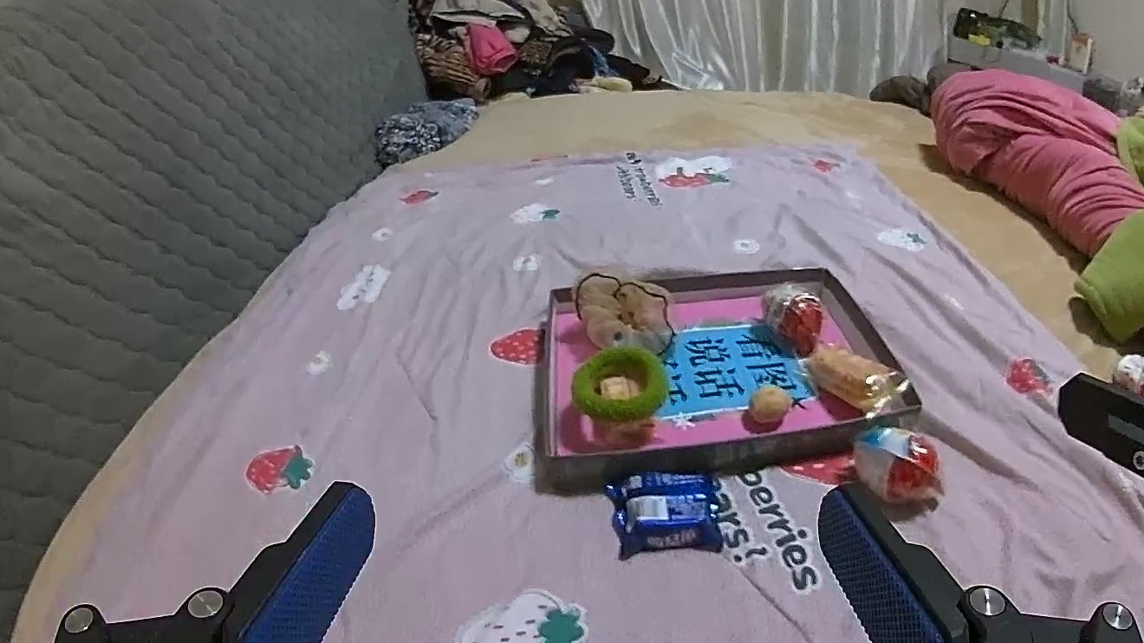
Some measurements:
check: width of the blue biscuit pack < 1 in? Reply YES or NO. NO.
